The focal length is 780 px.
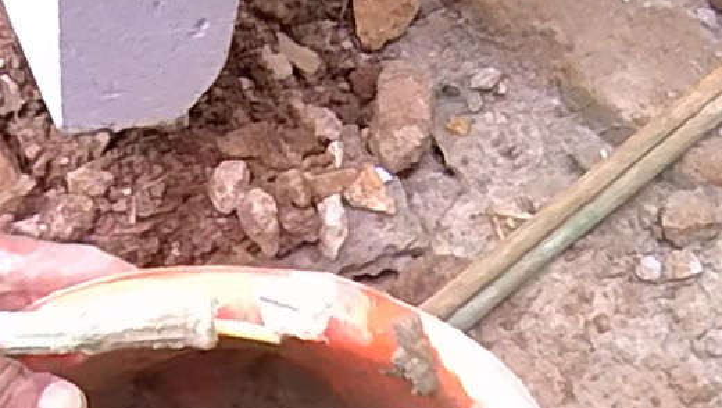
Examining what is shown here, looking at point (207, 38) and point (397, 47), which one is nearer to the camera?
point (207, 38)

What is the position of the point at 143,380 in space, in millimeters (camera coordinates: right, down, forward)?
(-123, 100, 444)

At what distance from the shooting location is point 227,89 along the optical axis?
57.8 centimetres

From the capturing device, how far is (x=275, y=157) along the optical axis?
0.556 metres

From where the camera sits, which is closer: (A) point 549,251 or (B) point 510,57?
(A) point 549,251

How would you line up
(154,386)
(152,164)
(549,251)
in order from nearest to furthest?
(154,386)
(152,164)
(549,251)

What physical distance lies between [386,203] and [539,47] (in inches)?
8.38

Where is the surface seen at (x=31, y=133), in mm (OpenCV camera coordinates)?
(-217, -46, 517)

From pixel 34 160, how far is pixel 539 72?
41.5cm

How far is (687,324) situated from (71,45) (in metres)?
0.459

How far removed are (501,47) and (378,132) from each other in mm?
155

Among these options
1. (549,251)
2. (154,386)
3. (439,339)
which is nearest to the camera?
(439,339)

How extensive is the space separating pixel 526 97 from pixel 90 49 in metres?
0.388

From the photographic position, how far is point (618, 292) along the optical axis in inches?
23.09

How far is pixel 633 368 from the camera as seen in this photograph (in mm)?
561

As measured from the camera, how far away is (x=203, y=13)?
1.434ft

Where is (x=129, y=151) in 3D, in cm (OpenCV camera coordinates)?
(-15.5, -3.5, 52.5)

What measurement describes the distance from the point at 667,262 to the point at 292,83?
0.326 m

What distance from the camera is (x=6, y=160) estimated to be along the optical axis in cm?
49.6

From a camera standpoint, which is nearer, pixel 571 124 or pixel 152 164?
pixel 152 164

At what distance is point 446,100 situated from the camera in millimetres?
679

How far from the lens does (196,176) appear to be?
54.0 cm

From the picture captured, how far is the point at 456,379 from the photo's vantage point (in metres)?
0.296
